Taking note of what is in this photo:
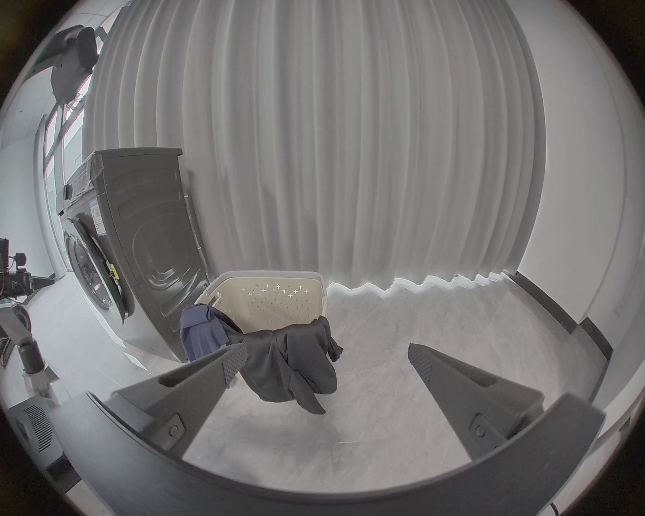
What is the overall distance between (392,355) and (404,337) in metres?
0.121

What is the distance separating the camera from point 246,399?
1.567ft

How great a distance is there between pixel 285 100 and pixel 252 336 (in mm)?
873

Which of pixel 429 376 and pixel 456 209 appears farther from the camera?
pixel 456 209

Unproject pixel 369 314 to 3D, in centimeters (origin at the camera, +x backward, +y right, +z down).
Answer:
(-85.9, 23.8, 28.9)

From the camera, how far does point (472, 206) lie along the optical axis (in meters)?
0.768

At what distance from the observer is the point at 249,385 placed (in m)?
0.440

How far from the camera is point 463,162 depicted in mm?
709

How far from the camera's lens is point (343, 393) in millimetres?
511

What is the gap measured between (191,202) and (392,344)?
1.150 m

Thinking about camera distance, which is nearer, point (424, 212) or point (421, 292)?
point (424, 212)

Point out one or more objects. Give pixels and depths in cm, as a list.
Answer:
- basket (269,296): 62.5 cm

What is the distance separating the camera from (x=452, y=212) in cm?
82.3

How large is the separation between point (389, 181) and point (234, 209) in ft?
2.462

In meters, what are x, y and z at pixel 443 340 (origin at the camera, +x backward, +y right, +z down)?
(-0.663, 0.555, 0.378)

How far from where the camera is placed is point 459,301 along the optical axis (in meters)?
0.879

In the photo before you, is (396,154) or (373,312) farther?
(373,312)

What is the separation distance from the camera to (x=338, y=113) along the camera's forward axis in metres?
0.622
